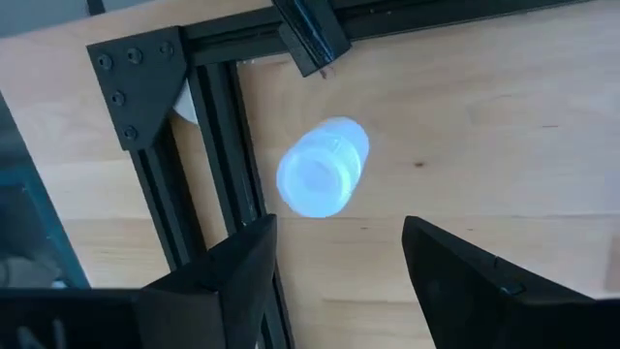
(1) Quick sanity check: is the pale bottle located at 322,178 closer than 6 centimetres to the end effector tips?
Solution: yes
